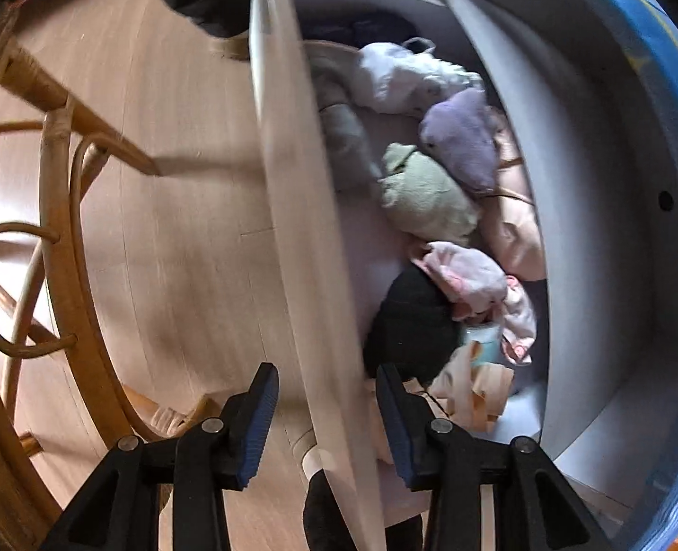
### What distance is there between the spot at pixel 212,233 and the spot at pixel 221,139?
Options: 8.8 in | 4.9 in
4.9 in

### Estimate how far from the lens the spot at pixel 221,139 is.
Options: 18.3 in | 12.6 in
12.6 in

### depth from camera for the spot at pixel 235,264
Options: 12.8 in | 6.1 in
12.8 in

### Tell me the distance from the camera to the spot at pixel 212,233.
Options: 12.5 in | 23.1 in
12.5 in

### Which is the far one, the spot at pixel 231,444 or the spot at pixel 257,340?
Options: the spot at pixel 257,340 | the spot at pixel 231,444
the spot at pixel 257,340

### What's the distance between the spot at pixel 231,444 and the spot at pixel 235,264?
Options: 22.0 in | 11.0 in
11.0 in

